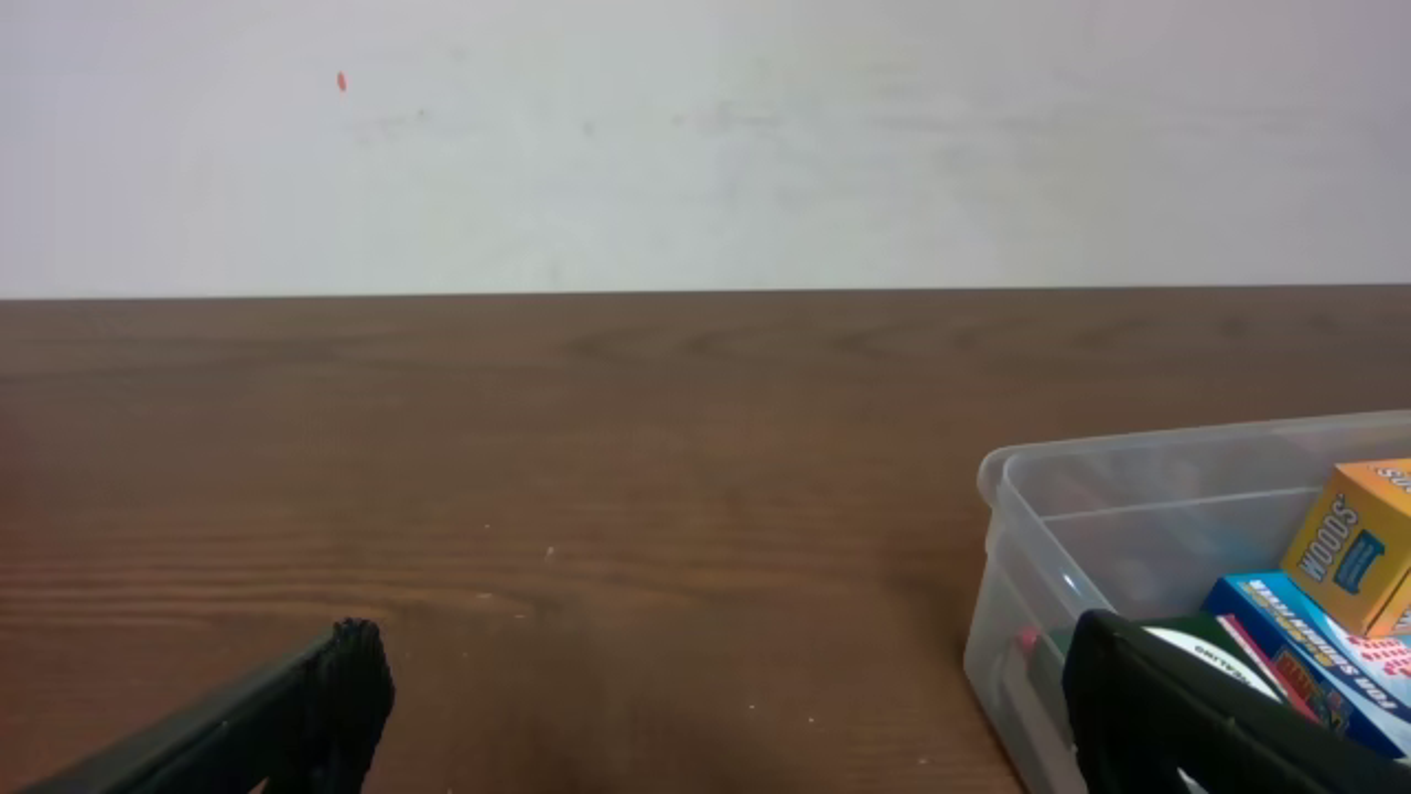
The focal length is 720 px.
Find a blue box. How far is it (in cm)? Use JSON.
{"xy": [1345, 671], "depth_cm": 26.1}
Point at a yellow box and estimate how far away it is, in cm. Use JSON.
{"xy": [1350, 552], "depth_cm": 27.6}
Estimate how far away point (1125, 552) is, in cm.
29.0
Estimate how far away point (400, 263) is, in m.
0.577
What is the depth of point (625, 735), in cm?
26.4
